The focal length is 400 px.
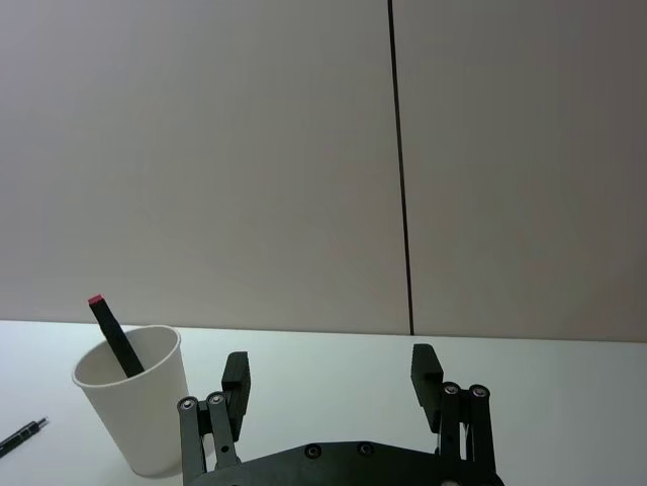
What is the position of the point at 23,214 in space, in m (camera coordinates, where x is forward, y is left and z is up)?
(0.594, 0.448, 0.044)

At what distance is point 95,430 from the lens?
424mm

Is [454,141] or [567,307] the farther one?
[567,307]

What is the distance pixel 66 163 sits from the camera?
0.539 m

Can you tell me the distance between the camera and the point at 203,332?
0.578m

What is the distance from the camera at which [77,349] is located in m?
0.575

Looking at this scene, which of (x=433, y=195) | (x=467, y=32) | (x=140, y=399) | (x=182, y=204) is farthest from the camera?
(x=182, y=204)

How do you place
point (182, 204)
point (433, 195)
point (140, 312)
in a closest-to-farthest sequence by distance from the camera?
point (433, 195)
point (182, 204)
point (140, 312)

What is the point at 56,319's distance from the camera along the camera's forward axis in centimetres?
67.2

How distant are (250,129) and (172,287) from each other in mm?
268

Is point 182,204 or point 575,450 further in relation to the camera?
point 182,204

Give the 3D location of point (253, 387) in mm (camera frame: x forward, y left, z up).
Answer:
(457, 78, -165)

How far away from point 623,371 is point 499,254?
0.549 ft

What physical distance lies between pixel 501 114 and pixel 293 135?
213 mm

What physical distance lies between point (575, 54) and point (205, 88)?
14.48 inches

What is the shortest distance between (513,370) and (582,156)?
22.9 cm

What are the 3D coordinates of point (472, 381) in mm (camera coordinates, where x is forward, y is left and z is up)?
(421, -161, -146)

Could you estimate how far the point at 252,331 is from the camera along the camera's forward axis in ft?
1.844

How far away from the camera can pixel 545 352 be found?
44.3 centimetres

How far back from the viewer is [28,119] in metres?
0.525

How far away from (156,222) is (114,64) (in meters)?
0.198

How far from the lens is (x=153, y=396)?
327mm

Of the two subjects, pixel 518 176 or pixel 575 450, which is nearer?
pixel 575 450
